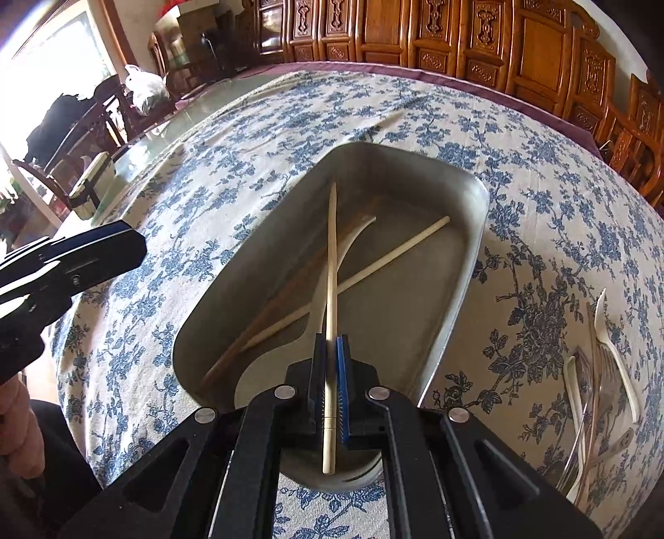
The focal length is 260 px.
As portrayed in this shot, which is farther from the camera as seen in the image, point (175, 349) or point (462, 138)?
point (462, 138)

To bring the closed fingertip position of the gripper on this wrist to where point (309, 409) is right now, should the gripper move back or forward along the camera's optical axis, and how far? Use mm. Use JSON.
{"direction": "back", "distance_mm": 54}

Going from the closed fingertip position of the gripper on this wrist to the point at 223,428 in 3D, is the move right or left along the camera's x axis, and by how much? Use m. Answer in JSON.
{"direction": "left", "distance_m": 0.035}

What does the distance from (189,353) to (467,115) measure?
1.509 ft

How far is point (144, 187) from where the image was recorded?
0.964ft

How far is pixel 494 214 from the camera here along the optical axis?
0.647ft

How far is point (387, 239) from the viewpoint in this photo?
0.194 metres

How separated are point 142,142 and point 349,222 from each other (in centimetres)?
67.5

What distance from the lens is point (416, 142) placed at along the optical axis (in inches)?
10.41

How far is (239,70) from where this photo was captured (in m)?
1.131

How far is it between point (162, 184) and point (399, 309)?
368 mm

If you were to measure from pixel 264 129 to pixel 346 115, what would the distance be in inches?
4.93

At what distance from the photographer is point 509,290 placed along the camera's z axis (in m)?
0.160

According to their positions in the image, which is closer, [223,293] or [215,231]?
[223,293]

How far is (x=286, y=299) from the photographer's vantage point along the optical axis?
18.1 centimetres

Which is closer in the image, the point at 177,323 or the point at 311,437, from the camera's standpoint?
the point at 311,437

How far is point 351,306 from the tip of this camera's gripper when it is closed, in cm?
4.9

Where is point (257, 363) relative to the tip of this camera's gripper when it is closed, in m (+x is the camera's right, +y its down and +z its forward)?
(-0.045, 0.014, 0.017)

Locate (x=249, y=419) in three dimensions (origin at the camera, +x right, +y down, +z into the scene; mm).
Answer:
(-24, 41, 65)

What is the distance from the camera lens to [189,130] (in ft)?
1.324

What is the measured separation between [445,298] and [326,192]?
0.119 m

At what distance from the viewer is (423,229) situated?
0.194m

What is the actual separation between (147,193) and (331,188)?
0.966 feet

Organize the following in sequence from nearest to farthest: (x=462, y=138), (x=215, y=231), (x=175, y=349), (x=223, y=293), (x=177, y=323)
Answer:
(x=175, y=349)
(x=223, y=293)
(x=177, y=323)
(x=215, y=231)
(x=462, y=138)

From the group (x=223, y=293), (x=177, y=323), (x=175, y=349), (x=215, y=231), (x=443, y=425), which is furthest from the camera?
(x=215, y=231)

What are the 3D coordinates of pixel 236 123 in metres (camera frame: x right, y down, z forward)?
(-0.165, -0.275, 0.366)

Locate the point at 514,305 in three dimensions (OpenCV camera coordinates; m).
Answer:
(0.137, 0.019, 0.155)
